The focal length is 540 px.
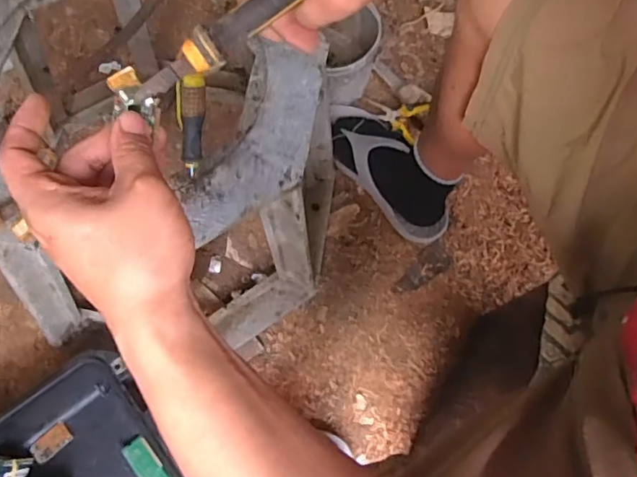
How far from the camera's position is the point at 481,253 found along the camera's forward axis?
2.916ft

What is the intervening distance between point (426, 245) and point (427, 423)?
0.27 meters

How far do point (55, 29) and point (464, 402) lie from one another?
914mm

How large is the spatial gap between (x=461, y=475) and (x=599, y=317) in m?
0.21

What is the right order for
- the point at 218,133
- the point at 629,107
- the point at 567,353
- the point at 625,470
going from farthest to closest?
the point at 218,133
the point at 567,353
the point at 629,107
the point at 625,470

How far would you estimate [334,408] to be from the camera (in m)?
0.81

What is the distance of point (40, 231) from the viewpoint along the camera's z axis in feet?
0.82

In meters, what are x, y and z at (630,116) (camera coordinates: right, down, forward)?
(0.231, -0.092, 0.421)

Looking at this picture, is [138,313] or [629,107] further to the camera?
[629,107]

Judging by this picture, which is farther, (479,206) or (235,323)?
(479,206)

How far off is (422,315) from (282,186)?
0.44 metres

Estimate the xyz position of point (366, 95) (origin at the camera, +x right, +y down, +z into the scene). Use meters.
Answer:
(0.081, -0.248, 0.924)

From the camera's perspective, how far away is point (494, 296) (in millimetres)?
873

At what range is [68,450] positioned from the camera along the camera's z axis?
0.71m

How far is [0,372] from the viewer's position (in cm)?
73.4

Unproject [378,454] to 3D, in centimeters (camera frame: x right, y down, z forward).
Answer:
(8.1, 30.3, 78.5)

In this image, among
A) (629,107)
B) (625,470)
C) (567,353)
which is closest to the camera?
(625,470)

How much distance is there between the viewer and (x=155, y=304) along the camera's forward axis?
9.48 inches

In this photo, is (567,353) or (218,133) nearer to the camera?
(567,353)

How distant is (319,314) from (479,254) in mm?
275

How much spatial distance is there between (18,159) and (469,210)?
0.75 m

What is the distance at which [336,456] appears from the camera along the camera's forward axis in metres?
0.26

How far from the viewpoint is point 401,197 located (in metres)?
0.85
